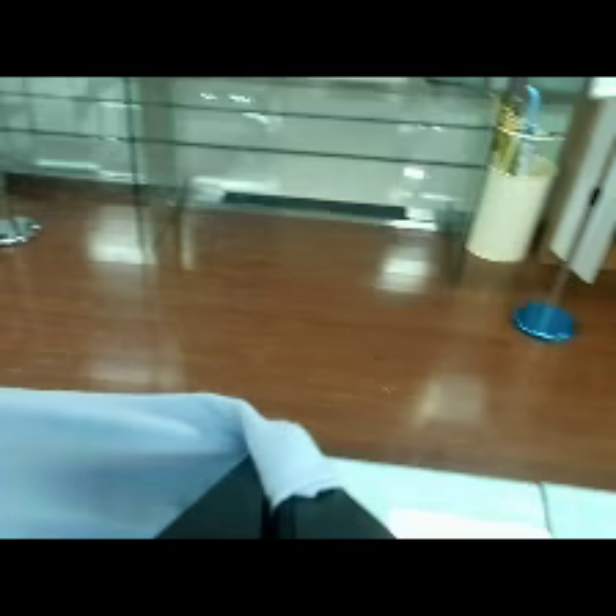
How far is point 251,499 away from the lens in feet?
0.500

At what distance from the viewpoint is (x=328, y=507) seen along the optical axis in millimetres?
147

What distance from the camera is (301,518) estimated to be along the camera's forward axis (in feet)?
0.482

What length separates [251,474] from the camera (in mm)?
168

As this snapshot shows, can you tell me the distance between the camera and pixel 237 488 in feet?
0.518

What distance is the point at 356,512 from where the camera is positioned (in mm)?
145
